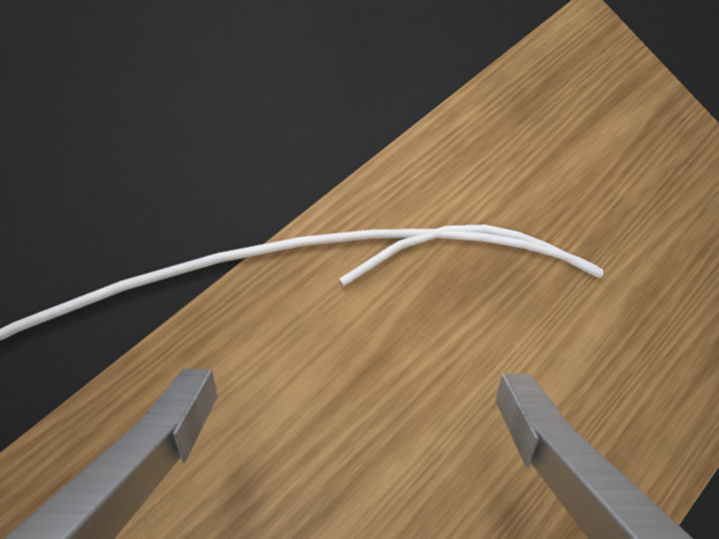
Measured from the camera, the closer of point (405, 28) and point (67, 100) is point (67, 100).
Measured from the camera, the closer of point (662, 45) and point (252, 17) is point (252, 17).
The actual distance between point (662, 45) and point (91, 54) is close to 329 millimeters.
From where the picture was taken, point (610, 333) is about 179 millimeters away.
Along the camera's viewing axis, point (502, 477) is 160 millimeters out.
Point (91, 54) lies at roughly 166 millimeters from the camera.
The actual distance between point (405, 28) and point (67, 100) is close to 176 millimeters.
